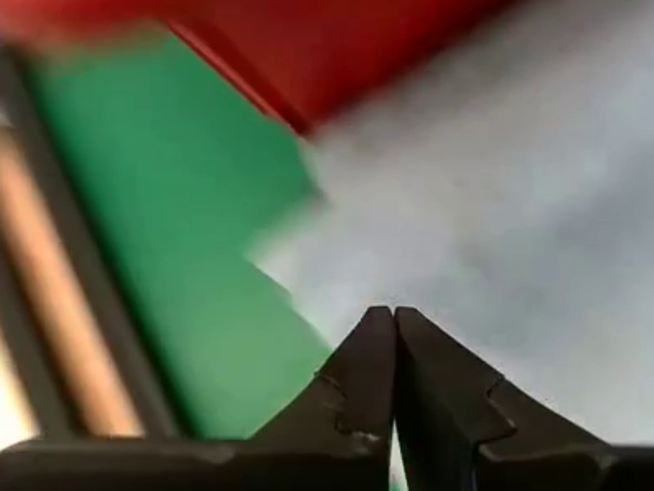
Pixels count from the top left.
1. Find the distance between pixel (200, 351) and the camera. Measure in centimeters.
around 27.6 cm
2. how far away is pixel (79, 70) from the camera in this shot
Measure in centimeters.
around 30.9 cm
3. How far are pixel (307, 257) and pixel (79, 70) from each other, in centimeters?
around 18.4 cm
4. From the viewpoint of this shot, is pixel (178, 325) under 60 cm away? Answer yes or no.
yes
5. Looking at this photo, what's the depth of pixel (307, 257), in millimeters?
around 248 mm
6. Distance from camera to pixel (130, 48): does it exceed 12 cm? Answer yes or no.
yes
